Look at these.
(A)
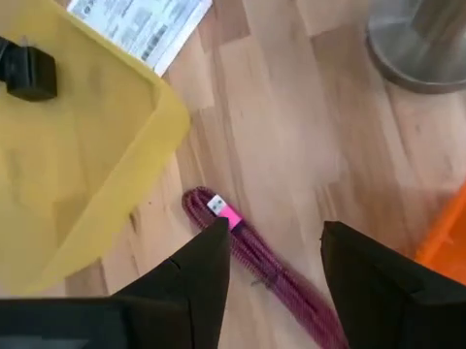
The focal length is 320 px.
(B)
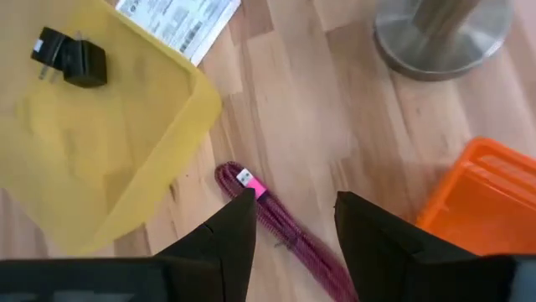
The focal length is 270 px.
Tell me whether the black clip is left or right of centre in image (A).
Left
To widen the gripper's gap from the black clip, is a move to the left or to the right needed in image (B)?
Right
